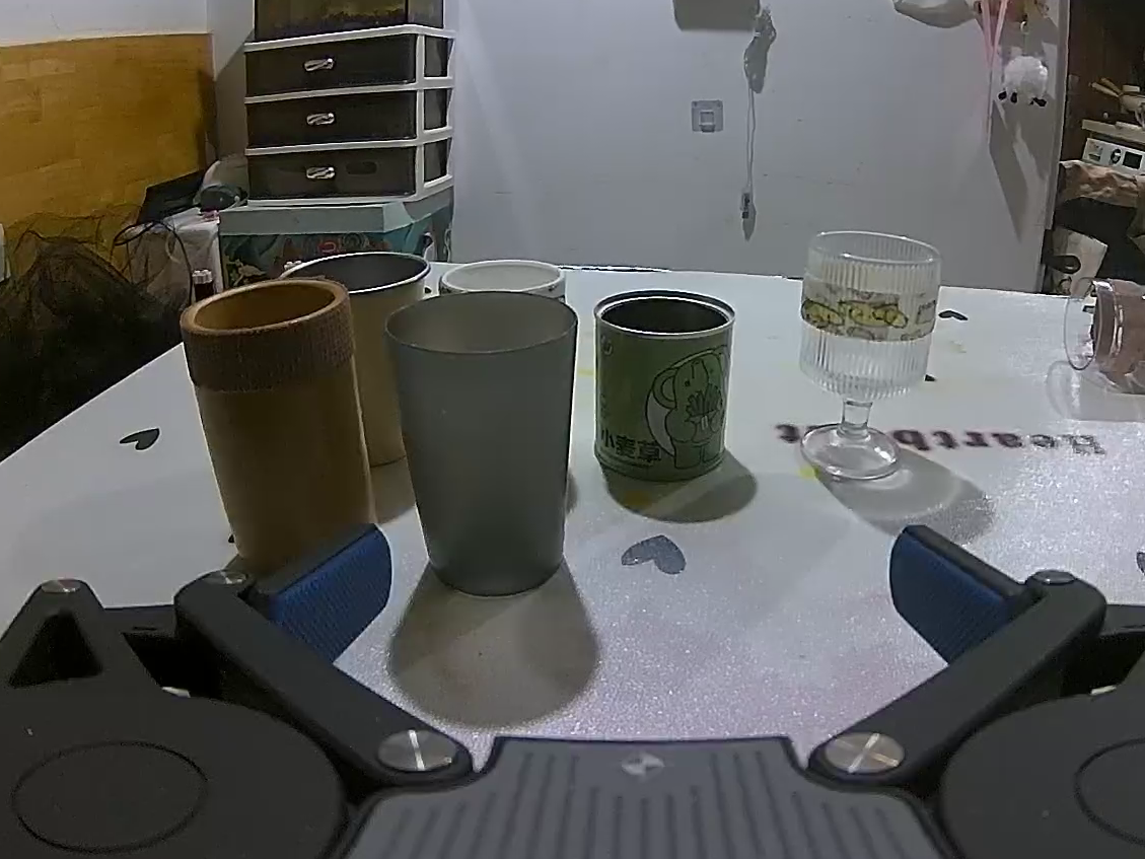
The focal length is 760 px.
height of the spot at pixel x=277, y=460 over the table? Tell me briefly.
It's 6.6 centimeters up.
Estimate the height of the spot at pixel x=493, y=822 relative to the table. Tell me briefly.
It's 15.2 centimeters up.
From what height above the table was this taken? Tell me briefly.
It's 20.6 centimeters up.
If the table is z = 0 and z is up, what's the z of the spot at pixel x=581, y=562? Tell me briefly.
It's 0.0 centimeters up.
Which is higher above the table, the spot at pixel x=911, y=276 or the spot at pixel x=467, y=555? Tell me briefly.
It's the spot at pixel x=911, y=276.
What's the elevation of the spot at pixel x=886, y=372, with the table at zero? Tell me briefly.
Its height is 6.2 centimeters.
